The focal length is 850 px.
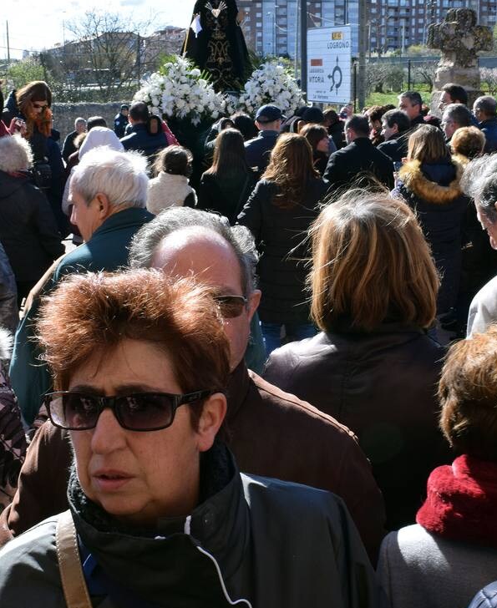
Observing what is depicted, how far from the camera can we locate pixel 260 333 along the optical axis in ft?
11.9

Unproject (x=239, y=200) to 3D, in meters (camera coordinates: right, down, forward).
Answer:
(-0.08, -0.90, 7.42)

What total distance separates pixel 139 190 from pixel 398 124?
5.78 m

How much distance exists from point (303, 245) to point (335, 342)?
3.16 m

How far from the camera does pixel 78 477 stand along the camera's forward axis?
1607 mm

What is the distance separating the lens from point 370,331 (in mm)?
2662

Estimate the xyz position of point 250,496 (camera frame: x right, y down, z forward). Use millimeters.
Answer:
(3, 383, 1701)

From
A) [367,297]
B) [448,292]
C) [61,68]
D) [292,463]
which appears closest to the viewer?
[292,463]

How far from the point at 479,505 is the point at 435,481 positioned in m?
0.14

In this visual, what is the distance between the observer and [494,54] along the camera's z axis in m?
43.5

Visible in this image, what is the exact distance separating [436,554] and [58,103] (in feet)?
55.7

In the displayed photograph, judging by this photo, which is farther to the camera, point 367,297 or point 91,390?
point 367,297

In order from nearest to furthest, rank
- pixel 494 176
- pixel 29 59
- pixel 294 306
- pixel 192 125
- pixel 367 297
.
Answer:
pixel 367 297
pixel 494 176
pixel 294 306
pixel 192 125
pixel 29 59

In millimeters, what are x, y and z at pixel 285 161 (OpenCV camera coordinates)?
(247, -958, 5680)

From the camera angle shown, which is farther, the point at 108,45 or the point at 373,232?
the point at 108,45

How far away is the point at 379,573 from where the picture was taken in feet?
6.47

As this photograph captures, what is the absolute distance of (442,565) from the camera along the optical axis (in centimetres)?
190

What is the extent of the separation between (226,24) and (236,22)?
0.60 feet

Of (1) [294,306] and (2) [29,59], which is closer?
(1) [294,306]

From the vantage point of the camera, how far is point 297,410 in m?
2.28

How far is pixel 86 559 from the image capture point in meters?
1.53

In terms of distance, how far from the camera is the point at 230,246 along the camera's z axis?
8.76 ft

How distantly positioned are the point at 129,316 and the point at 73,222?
2655mm
